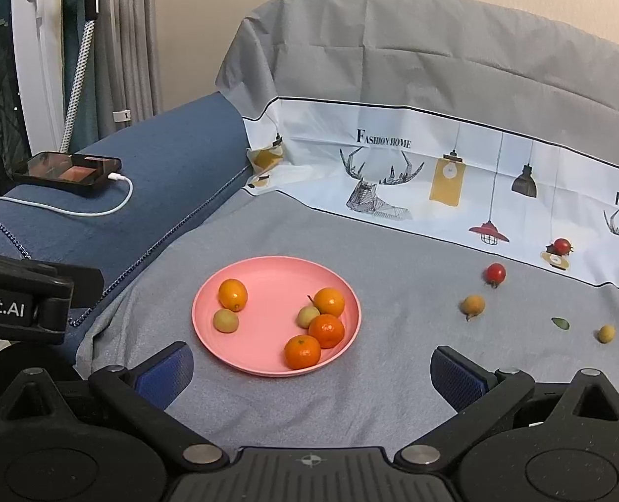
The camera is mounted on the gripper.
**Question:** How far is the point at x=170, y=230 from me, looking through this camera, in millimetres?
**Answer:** 535

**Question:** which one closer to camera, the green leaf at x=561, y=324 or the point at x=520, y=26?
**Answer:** green leaf at x=561, y=324

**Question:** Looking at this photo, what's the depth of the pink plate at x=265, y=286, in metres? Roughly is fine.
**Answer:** 0.49

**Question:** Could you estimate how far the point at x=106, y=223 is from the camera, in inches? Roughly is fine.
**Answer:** 16

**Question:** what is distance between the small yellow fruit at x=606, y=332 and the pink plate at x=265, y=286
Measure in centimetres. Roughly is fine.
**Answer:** 51

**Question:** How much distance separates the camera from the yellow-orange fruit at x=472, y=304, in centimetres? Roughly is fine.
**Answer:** 46

